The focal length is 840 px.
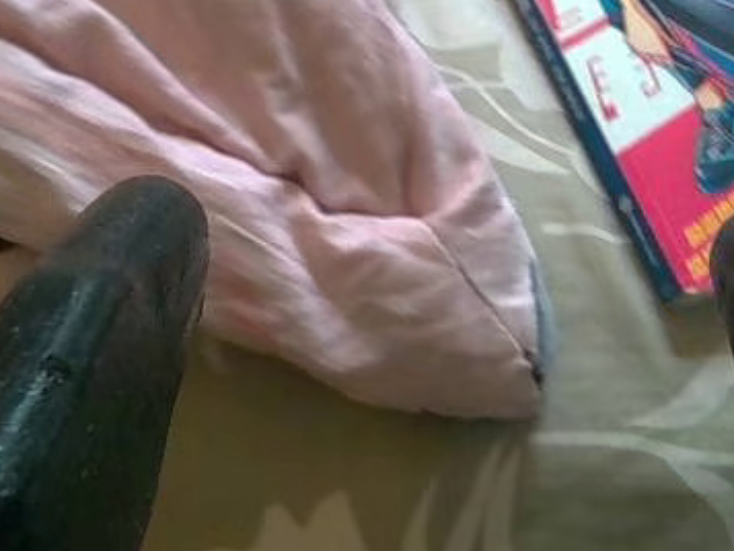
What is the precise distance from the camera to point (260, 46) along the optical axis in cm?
21.5

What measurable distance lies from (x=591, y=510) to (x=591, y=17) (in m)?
0.17

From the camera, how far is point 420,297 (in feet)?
0.70

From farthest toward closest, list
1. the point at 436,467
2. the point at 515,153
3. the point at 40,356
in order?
the point at 515,153 → the point at 436,467 → the point at 40,356

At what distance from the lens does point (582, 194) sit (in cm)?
27.0

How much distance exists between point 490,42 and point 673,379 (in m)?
0.13

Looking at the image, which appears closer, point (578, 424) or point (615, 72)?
point (578, 424)

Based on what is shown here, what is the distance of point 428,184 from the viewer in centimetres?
22.0

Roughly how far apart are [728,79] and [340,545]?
0.677 ft

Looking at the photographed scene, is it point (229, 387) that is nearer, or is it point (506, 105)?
point (229, 387)

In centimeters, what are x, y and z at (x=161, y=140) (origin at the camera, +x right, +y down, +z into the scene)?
(-5.1, -3.3, 20.4)

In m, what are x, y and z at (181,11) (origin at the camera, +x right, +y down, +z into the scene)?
(-0.049, -0.070, 0.215)

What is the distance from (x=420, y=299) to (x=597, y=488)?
0.279ft

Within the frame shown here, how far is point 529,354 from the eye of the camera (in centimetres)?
22.5

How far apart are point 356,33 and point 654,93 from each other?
122 mm

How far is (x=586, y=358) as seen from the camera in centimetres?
25.2

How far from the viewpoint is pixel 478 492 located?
0.24 metres

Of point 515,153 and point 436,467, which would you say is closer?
point 436,467

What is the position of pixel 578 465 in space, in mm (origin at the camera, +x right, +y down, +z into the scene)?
(62, 56, 246)

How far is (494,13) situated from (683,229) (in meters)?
0.11

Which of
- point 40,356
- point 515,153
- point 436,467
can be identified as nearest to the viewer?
point 40,356

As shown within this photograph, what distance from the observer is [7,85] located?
19.3 centimetres

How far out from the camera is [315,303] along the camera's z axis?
21.0cm
